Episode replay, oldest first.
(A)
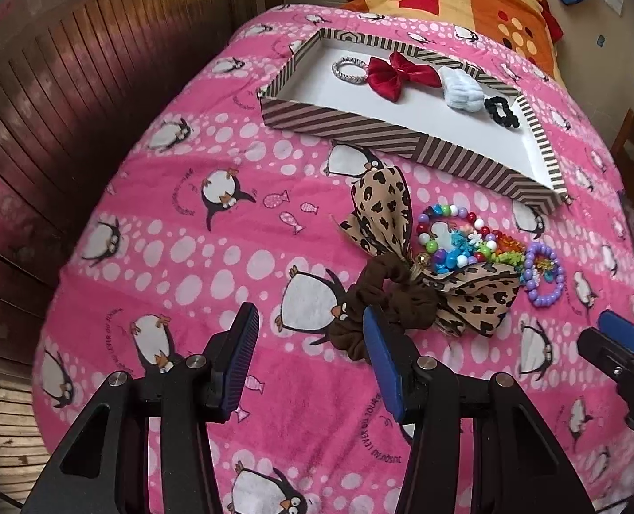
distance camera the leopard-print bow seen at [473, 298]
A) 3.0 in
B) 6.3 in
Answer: B
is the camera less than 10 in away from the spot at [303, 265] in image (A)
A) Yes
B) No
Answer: A
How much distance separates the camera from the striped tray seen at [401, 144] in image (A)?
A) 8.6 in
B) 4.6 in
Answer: A
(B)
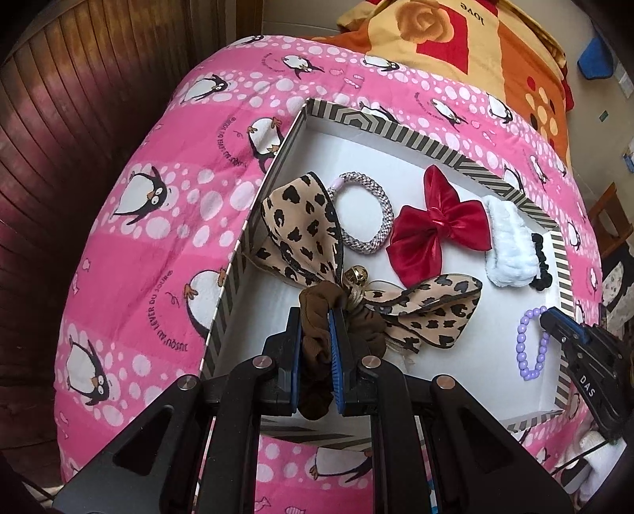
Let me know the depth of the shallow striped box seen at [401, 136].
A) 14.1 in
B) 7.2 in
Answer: B
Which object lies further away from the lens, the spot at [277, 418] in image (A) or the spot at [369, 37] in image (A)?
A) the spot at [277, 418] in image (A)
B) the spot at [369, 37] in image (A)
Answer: B
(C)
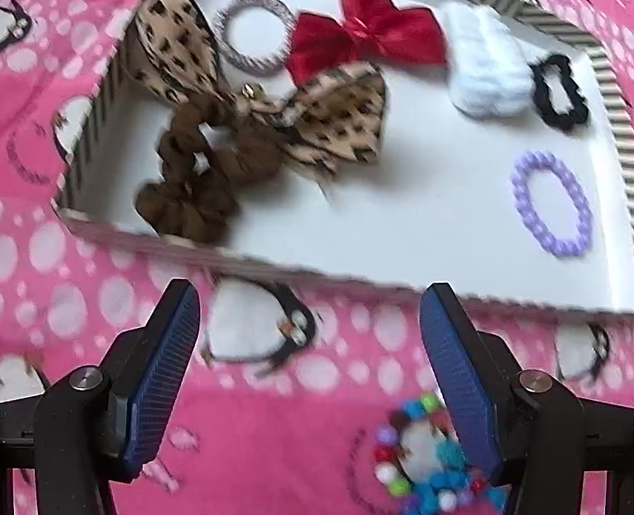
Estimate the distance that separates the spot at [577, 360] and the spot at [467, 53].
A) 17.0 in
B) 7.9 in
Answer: B
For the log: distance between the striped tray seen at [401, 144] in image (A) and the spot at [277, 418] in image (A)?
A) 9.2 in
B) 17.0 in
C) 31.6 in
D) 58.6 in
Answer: A
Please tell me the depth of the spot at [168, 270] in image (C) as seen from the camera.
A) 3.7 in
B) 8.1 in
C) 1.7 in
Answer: B
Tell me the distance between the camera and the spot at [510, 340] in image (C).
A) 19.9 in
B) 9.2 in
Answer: B
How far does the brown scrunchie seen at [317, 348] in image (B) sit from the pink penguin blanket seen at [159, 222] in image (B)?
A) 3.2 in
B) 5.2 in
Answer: B
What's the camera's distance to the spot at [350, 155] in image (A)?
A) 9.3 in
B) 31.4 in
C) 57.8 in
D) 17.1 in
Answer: A
